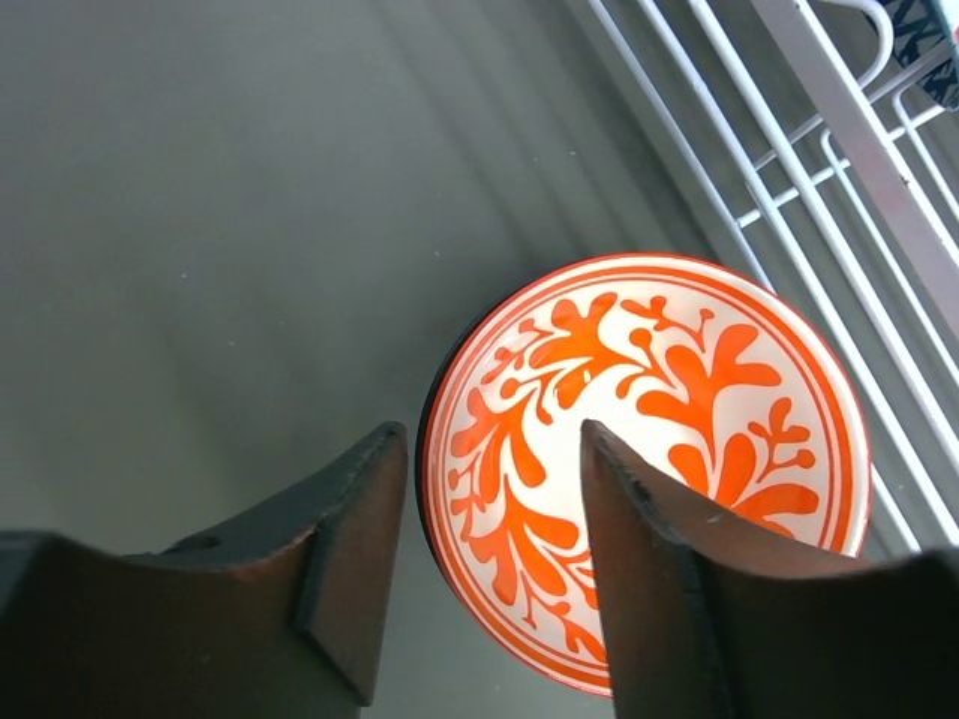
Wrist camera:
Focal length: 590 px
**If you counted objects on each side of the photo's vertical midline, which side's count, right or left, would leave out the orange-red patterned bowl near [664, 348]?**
left

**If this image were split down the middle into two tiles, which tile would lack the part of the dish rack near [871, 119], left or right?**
left

